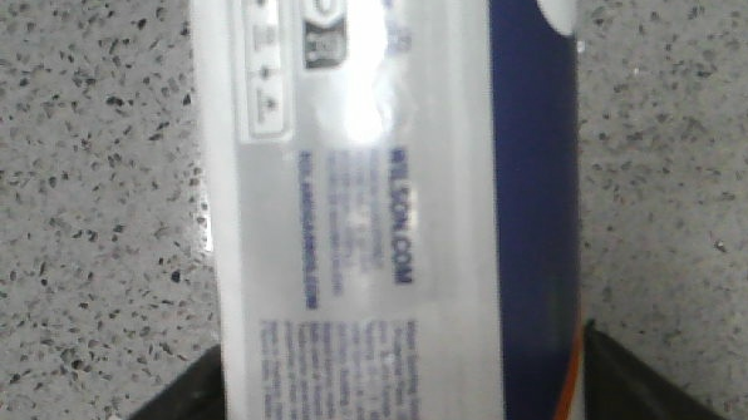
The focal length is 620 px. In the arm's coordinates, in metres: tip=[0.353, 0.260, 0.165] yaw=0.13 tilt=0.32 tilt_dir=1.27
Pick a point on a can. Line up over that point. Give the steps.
Can: at (385, 70)
Going straight down, the gripper lands at: (413, 385)
Gap right in the picture ≈ -0.008 m
Gap up in the picture ≈ 0.053 m
Picture right, in the arm's axes = (cos(yaw), sin(yaw)) = (cos(0.13), sin(0.13)) = (0.992, 0.130)
Picture up, in the arm's axes = (-sin(yaw), cos(yaw)) = (-0.130, 0.992)
Move = gap right · picture right + gap up · picture up = -0.008 · (0.992, 0.130) + 0.053 · (-0.130, 0.992) = (-0.015, 0.052) m
Goal = tip + move = (0.353, 0.260) + (-0.015, 0.052) = (0.338, 0.312) m
Distance to move = √((-0.015)² + 0.052²) = 0.054 m
Already lined up (within 0.02 m)? 0.054 ≥ 0.02, so no
